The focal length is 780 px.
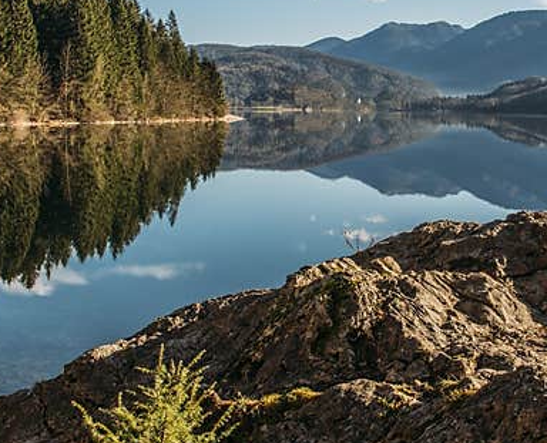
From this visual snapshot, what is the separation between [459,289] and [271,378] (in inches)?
128

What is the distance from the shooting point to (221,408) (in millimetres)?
7974

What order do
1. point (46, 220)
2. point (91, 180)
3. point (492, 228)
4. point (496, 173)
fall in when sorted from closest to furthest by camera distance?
1. point (492, 228)
2. point (46, 220)
3. point (91, 180)
4. point (496, 173)

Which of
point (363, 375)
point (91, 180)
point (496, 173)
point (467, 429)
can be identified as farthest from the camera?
point (496, 173)

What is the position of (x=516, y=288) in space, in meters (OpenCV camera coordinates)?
(3.65, 1.01, 11.37)

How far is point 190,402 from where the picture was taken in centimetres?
629

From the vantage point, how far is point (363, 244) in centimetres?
2901

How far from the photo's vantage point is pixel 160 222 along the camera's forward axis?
35.7 metres

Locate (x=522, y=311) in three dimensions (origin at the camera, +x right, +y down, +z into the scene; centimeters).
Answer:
(344, 124, 1045)

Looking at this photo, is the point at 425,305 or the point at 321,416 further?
the point at 425,305

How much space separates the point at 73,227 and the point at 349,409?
27620 millimetres

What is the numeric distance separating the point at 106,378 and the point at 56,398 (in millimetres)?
640

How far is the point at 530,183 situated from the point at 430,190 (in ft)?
23.8

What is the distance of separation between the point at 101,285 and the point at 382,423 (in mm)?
18156

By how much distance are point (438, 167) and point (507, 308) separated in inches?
2160

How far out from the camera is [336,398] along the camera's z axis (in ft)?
24.3

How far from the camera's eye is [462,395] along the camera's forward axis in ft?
22.2

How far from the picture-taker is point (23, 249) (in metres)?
28.6

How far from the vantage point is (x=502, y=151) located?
77.9 m

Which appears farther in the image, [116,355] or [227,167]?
[227,167]

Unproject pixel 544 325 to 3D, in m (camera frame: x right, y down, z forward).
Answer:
(3.77, 1.45, 10.45)

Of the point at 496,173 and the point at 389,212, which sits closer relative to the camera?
the point at 389,212

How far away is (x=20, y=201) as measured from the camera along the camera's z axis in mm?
38016
